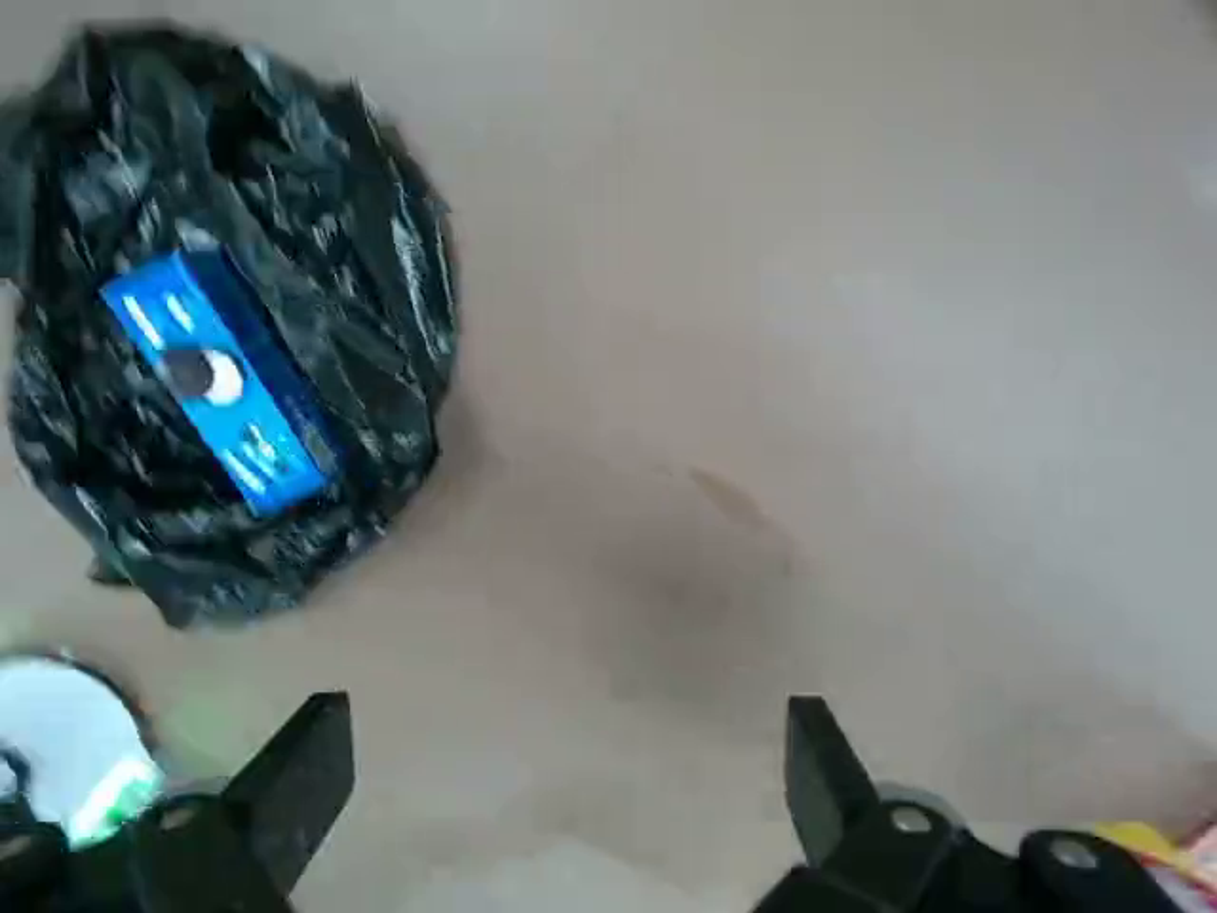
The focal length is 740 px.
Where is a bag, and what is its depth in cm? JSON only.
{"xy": [371, 246], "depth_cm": 44.1}
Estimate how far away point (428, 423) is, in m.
0.489
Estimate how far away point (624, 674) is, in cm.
66.0
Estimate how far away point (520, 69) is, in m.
0.475
